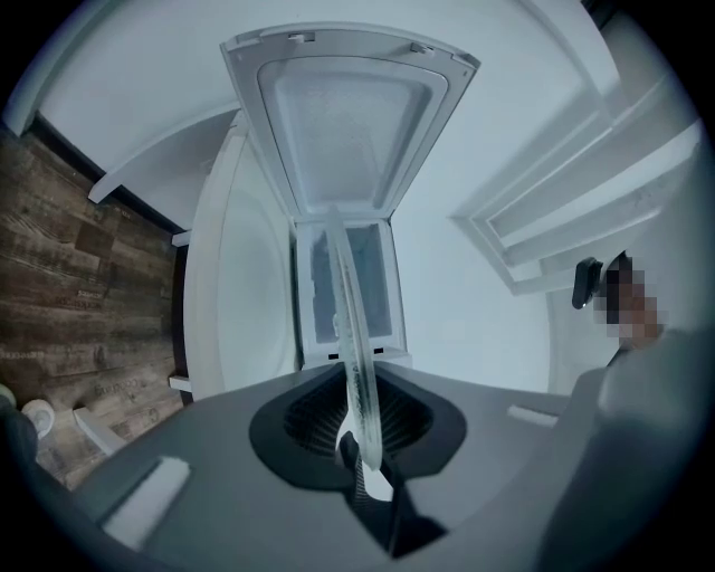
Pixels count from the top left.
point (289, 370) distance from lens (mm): 297
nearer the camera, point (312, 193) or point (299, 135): point (299, 135)
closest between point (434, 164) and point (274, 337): point (274, 337)
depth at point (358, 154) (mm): 220
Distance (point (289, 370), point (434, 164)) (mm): 756
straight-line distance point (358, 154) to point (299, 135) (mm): 89
